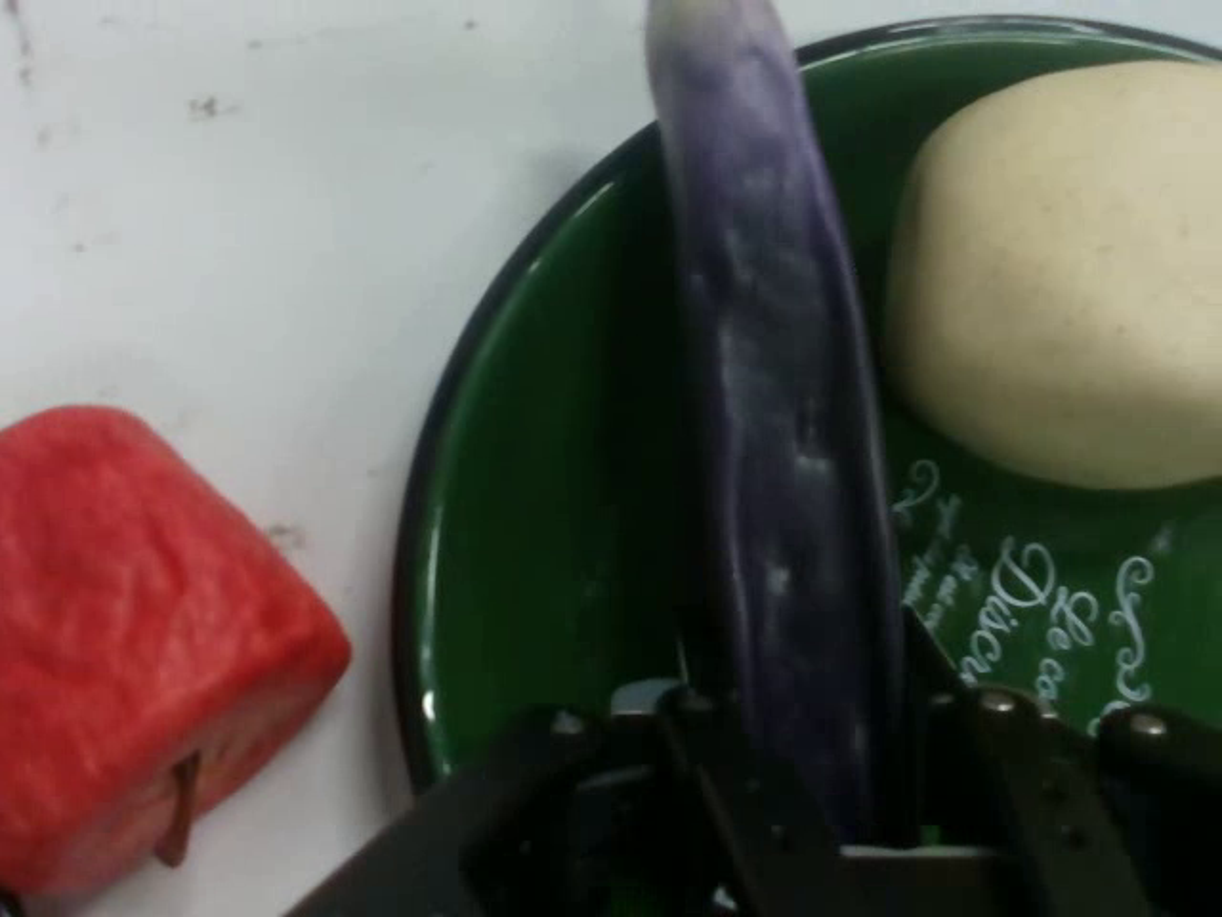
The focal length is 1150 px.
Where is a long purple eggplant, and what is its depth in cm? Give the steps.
Pixel: (783, 478)
Opposite edges: (702, 429), (877, 411)
Apparent size = √((877 − 702)² + (429 − 411)²) = 176 px
True size ≈ 2.5 cm
Distance from the camera = focal length × true size / apparent size = 1150 × 2.5 / 176 = 16.3 cm
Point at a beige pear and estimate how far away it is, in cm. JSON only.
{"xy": [1070, 289], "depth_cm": 18.3}
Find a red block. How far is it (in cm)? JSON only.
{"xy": [134, 631], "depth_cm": 17.2}
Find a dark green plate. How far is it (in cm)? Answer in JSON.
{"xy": [518, 554], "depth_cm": 21.2}
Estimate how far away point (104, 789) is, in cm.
16.7
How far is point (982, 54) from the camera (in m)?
0.231
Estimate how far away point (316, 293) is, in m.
0.243
